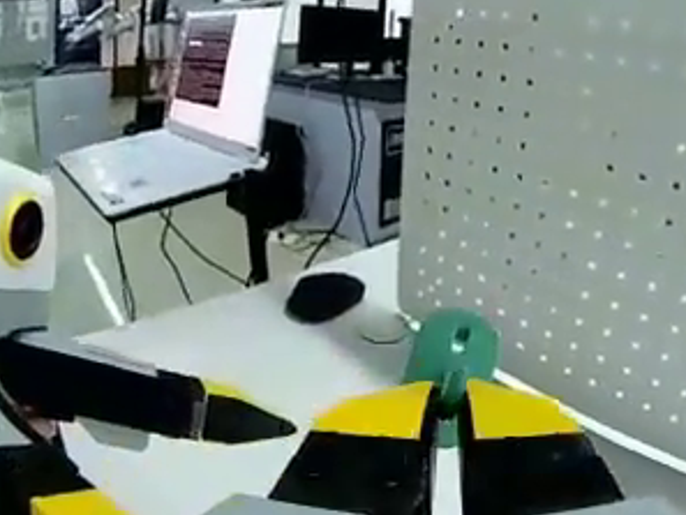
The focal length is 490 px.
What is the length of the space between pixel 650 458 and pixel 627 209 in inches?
8.70

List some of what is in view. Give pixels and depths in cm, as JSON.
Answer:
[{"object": "laptop", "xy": [192, 130], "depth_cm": 82.5}]

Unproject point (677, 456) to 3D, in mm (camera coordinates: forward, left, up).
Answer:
(311, -257, -182)

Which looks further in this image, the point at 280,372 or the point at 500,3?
the point at 280,372

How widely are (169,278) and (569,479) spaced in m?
2.318

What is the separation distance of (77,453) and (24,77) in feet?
18.389

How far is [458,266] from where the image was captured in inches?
17.99

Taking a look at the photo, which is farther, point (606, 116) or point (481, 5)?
point (481, 5)

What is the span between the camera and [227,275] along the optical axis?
2255mm

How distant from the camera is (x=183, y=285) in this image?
83.00 inches

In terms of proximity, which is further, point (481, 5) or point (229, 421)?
point (481, 5)

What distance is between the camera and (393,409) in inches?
3.80

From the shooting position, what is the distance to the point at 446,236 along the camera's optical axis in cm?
45.8

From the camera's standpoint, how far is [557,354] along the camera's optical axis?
1.268 feet

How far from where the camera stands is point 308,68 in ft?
10.165

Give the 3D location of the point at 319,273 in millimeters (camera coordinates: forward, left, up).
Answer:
(614, 29, -21)

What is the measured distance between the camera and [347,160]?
241.8 centimetres

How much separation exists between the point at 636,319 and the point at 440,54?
28.3 centimetres
